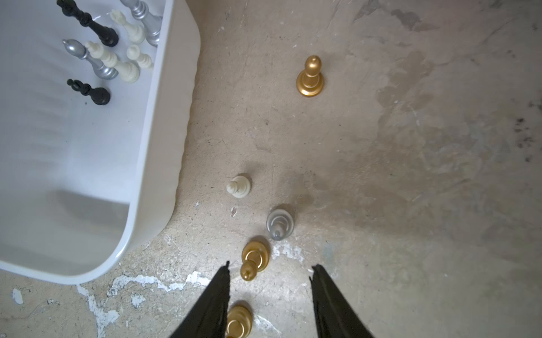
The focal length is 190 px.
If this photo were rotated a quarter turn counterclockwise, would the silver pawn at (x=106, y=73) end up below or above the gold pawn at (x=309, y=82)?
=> below
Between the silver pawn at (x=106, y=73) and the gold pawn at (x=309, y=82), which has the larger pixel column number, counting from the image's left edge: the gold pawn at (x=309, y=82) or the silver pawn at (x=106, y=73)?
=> the gold pawn
